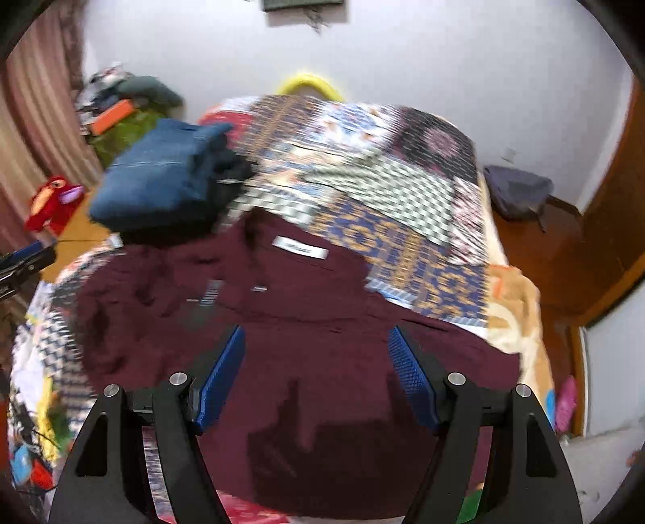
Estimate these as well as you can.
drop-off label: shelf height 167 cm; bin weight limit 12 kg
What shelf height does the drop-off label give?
167 cm

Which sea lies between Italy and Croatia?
The Adriatic Sea

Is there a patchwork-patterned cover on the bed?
Yes, there is.

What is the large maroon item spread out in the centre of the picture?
A shirt

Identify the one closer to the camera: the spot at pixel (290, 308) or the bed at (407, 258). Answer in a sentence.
Weighing the spot at pixel (290, 308) against the bed at (407, 258) for camera distance, the nearer is the spot at pixel (290, 308).

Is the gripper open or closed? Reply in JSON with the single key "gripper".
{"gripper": "open"}

